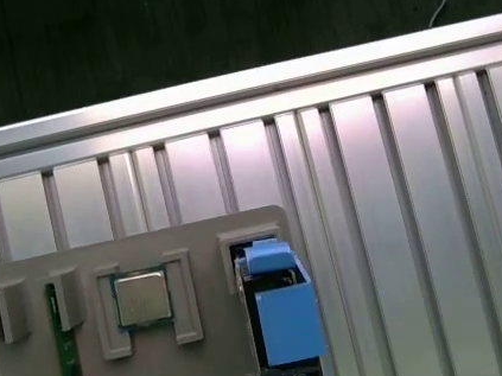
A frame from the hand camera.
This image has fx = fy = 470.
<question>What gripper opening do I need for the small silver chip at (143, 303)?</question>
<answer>1.3 inches.</answer>
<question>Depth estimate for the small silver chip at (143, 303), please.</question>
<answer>11.7 inches.</answer>
